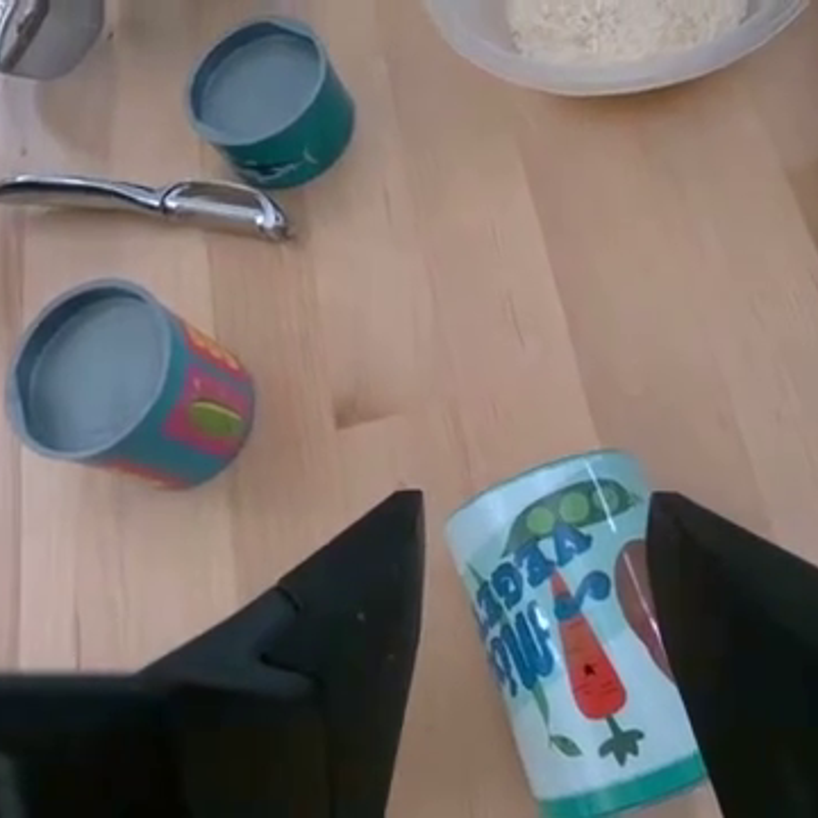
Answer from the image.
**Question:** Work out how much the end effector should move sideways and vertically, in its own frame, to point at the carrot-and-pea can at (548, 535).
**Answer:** Shift 0.9 cm to the right and 4.2 cm down.

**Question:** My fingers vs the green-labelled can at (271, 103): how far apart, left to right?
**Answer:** My estimate is 9.5 cm to the left.

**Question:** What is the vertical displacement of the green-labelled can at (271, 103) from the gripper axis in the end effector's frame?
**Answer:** 6.7 cm up.

